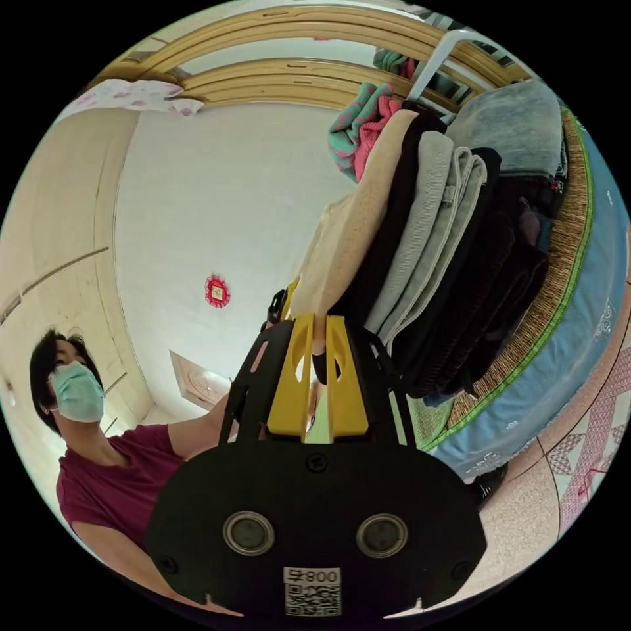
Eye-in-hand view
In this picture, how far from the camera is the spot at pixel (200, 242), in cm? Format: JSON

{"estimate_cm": 91.8}

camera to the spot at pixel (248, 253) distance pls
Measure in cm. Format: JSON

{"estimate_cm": 94.3}

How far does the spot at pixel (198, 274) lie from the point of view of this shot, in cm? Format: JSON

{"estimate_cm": 105.8}

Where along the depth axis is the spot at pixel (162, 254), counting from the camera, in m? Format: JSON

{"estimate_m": 0.980}

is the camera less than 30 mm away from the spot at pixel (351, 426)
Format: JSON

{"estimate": false}

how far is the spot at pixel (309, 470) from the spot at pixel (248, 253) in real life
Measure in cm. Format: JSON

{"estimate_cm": 106.5}

